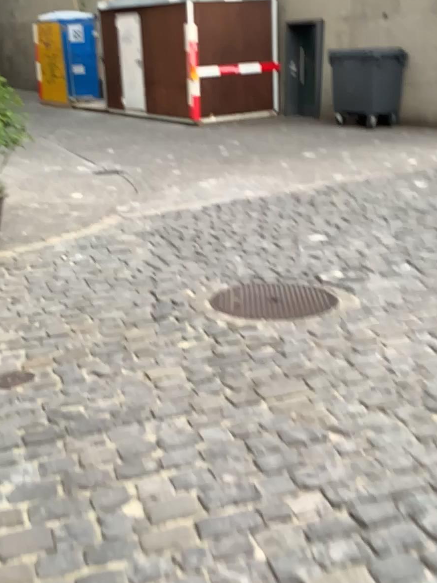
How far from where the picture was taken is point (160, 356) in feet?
12.1

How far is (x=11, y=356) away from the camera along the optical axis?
12.4ft

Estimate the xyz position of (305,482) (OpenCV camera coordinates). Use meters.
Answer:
(0.29, 0.63, 2.59)

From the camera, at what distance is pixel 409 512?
2414mm

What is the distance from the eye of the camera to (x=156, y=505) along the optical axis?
249cm

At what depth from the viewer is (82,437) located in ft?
9.61

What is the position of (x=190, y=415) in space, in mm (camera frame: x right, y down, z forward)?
(-110, 485, 3081)

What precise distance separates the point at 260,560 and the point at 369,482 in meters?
0.53

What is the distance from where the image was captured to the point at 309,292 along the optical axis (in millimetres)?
4518

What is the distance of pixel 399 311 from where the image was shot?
4.22 metres

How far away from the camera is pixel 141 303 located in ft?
14.7

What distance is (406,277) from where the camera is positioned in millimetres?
4797

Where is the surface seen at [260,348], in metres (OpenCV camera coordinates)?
(0.20, 0.27, 3.75)
